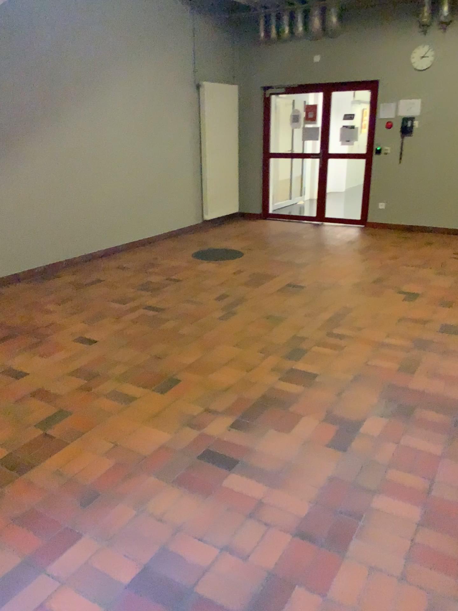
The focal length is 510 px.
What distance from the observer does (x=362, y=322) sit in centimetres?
412

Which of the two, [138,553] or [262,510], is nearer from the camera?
[138,553]

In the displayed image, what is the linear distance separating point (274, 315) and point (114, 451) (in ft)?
6.98

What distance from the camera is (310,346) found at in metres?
3.69

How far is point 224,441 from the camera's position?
2574 mm

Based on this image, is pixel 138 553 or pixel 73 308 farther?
pixel 73 308

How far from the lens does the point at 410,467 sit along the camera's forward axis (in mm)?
2348

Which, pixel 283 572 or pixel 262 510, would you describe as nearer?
pixel 283 572

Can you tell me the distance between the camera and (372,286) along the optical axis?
4984 millimetres

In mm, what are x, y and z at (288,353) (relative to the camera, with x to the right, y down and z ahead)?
(429, 385, 3582)

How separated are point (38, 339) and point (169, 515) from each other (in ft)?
7.39

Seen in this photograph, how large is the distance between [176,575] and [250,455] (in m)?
0.76

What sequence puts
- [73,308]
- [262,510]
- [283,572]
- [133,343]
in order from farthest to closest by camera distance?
[73,308], [133,343], [262,510], [283,572]

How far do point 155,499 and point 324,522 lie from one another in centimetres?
71

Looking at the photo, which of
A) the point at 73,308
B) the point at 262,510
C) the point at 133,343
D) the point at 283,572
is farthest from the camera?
the point at 73,308

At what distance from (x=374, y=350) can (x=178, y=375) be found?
141 cm

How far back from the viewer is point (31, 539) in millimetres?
1964

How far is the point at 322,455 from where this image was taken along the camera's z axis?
245 centimetres

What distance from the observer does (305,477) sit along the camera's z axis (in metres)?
2.30

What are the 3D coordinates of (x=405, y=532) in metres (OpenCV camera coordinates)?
(0.69, 0.91, 1.98)

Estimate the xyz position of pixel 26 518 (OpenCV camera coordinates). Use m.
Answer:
(-0.83, 0.90, 2.07)

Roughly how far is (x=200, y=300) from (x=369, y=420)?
2.26 m

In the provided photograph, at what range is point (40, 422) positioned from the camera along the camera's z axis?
9.05 feet
